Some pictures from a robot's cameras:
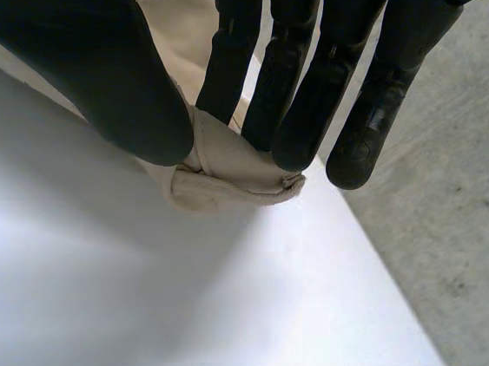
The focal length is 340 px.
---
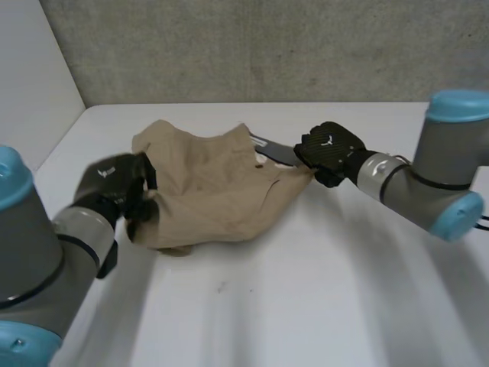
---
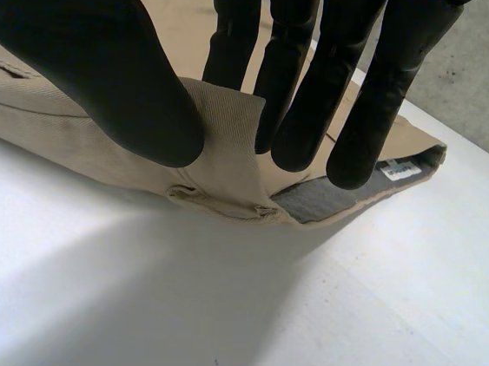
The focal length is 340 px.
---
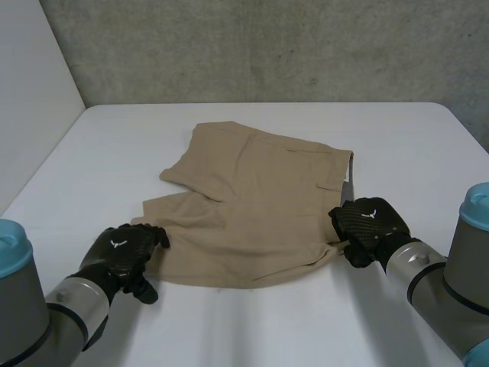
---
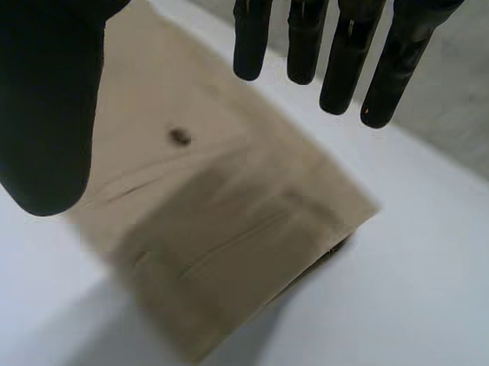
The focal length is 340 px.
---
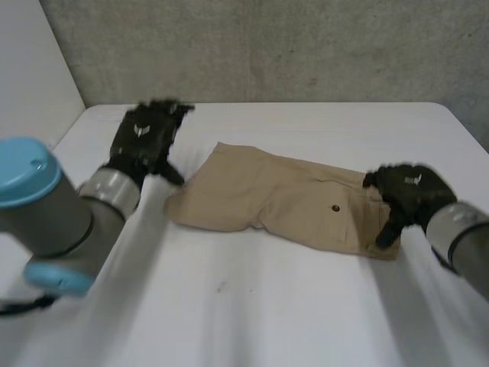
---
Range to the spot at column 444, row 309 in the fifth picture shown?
40 cm
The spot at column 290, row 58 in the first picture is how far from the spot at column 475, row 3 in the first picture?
54 cm
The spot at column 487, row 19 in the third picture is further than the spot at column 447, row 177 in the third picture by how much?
8 cm
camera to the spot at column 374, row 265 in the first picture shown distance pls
52 cm
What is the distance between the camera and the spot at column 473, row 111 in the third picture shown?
60 cm
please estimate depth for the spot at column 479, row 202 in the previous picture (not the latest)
58 cm
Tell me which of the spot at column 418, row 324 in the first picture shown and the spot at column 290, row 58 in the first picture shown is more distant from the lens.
the spot at column 418, row 324 in the first picture shown
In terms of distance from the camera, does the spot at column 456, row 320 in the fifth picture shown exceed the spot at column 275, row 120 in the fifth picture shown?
no
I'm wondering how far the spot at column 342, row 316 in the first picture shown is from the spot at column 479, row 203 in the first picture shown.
26 cm
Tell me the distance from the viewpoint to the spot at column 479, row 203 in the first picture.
47 cm
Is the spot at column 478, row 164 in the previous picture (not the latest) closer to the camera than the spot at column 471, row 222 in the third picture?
no
